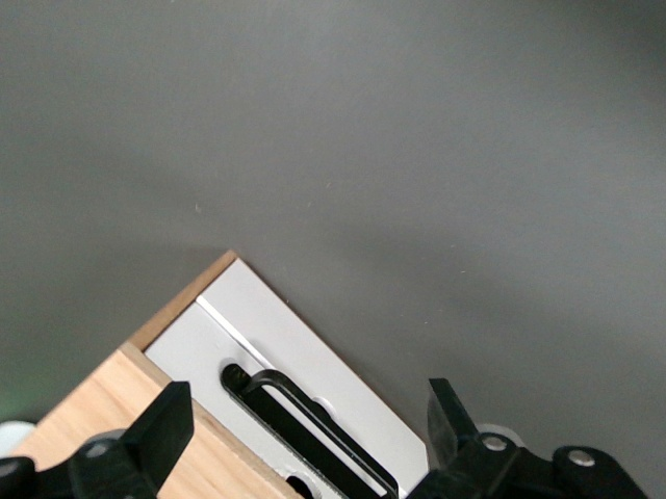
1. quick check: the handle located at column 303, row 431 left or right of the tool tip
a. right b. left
b.
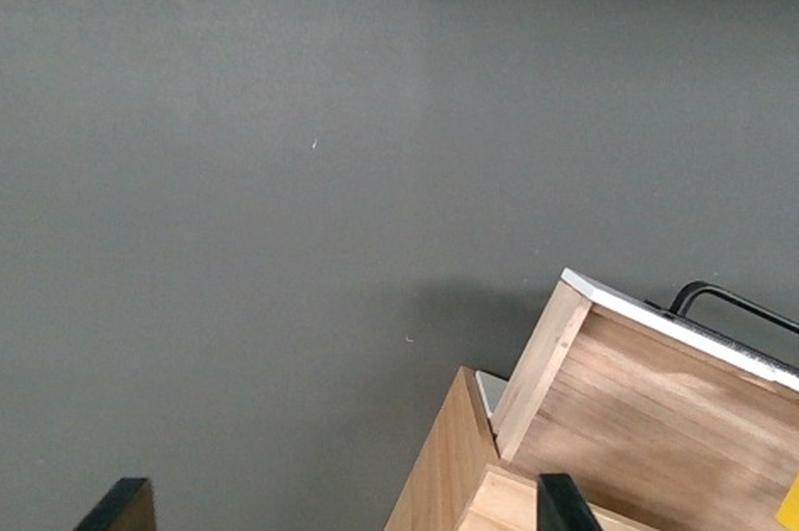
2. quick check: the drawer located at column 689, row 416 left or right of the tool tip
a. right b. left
a.
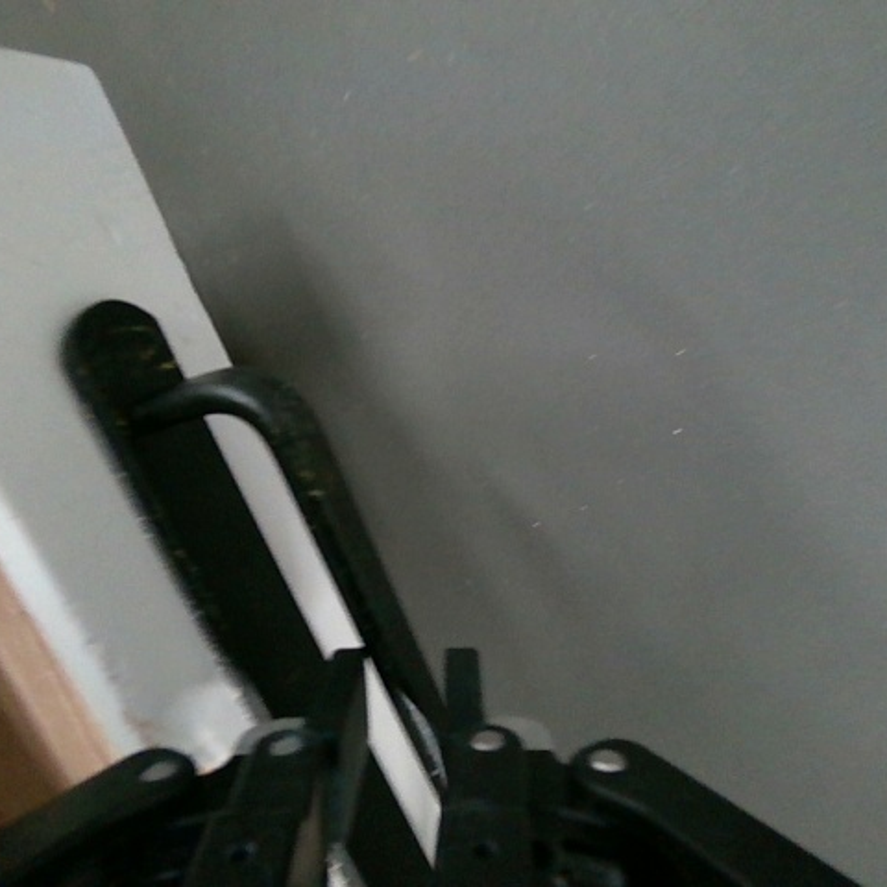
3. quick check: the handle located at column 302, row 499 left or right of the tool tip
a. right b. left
b.
